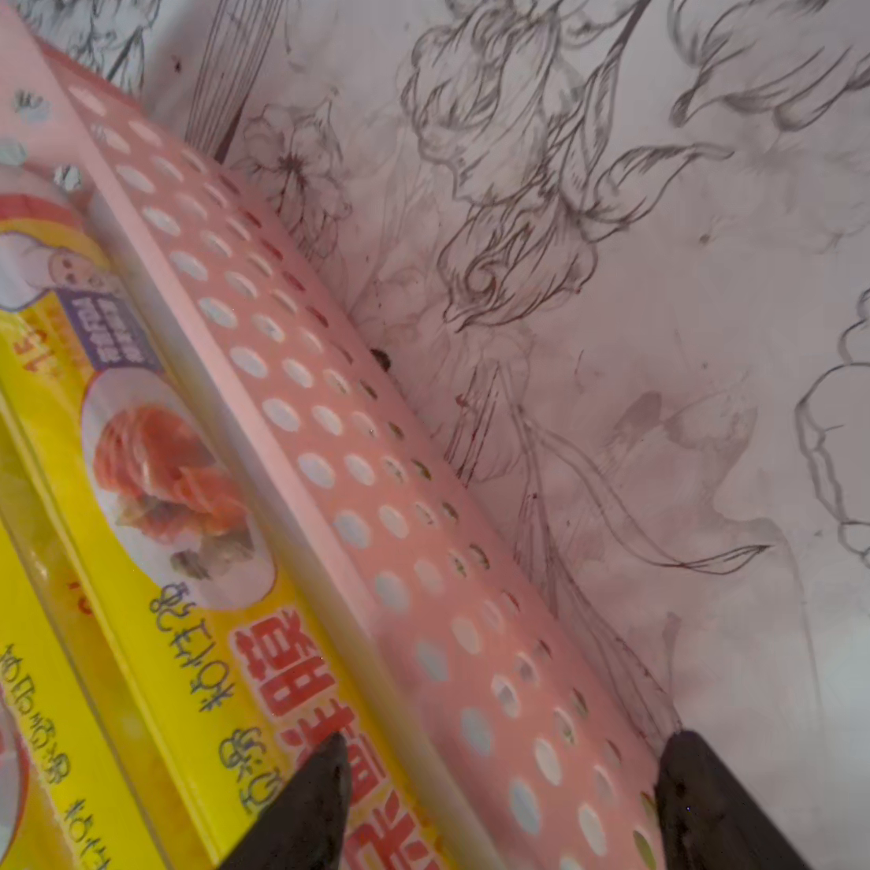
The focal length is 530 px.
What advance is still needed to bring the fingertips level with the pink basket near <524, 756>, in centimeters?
0.6 cm
